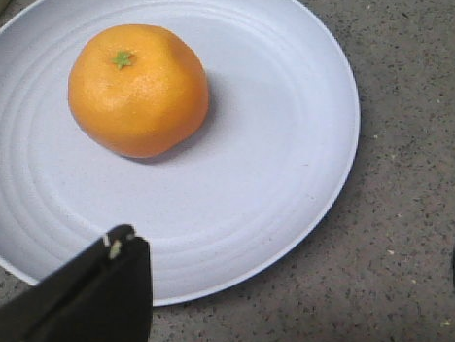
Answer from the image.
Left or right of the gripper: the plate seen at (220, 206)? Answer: Left
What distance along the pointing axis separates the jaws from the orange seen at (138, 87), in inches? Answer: About 5.4 inches
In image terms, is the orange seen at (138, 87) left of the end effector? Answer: Yes
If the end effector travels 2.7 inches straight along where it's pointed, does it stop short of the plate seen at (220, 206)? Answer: Yes
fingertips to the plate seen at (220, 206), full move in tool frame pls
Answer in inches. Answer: 1.7 inches left, 2.8 inches down, 5.7 inches forward
